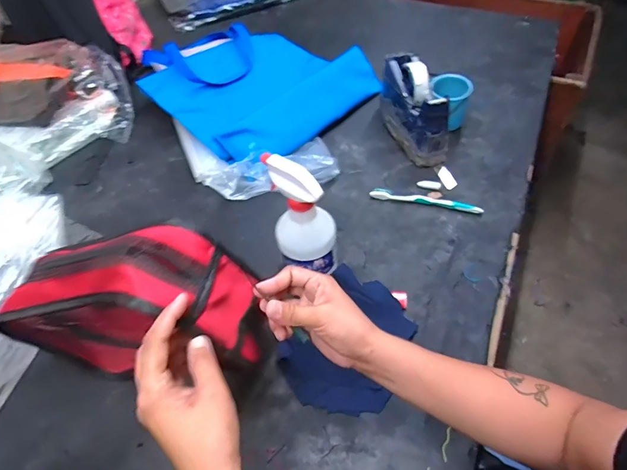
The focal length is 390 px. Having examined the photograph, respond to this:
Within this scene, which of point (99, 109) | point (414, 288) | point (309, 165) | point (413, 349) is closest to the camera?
point (413, 349)

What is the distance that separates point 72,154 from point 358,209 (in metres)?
0.565

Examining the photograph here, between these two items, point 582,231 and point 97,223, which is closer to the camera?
point 97,223

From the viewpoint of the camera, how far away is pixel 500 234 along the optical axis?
591 mm

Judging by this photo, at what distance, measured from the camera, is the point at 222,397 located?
0.965ft

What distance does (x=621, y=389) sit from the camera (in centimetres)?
115.5

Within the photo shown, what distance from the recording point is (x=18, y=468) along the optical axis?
0.452m

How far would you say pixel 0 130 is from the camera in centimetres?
73.9

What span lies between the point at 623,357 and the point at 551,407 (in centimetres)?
121.4

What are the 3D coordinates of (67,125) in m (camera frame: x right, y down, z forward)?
(-0.458, -0.204, 0.752)

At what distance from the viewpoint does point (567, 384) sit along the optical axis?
1.211 meters

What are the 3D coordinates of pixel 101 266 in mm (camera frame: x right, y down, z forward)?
(-176, 27, 334)

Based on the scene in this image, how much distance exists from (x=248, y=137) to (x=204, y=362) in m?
0.450

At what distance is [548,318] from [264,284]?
1284 mm

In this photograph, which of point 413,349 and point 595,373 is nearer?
point 413,349

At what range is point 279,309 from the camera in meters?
0.355

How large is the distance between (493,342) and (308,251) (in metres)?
0.266

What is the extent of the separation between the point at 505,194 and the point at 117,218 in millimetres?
652

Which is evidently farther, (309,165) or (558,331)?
(558,331)

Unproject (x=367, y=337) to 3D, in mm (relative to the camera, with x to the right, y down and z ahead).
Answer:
(50, 94, 353)

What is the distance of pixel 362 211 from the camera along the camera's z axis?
62.5cm

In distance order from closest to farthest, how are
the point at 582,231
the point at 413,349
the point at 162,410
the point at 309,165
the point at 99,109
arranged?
the point at 162,410 < the point at 413,349 < the point at 309,165 < the point at 99,109 < the point at 582,231

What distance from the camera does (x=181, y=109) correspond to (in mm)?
788
